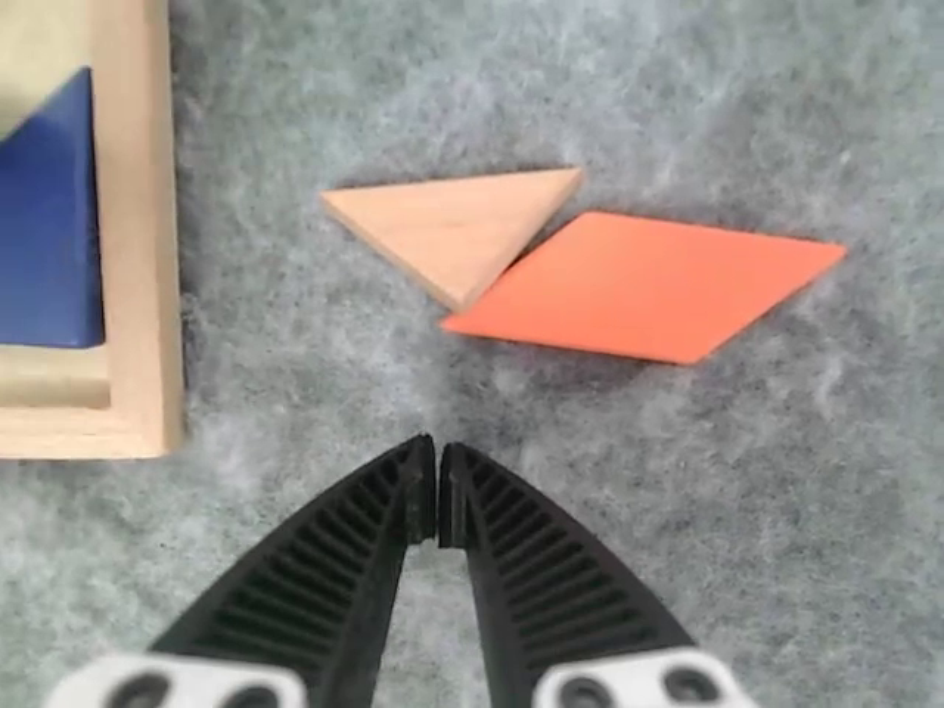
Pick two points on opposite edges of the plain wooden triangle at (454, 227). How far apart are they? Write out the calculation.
Physical span ≈ 2.4 cm
Edges: (450, 178), (462, 309)
Span in pixels = sqrt((462 - 450)^2 + (309 - 178)^2) = 132 px
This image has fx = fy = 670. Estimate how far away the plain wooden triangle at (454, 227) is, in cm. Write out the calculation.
Depth = focal length * physical span / span in pixels = 670 * 2.4 / 132 = 12.2 cm
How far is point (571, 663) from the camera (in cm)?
7.8
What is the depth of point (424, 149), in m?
0.128
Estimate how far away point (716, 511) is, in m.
0.138
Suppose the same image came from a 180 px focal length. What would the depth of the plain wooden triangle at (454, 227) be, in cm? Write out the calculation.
Depth = focal length * physical span / span in pixels = 180 * 2.4 / 132 = 3.3 cm
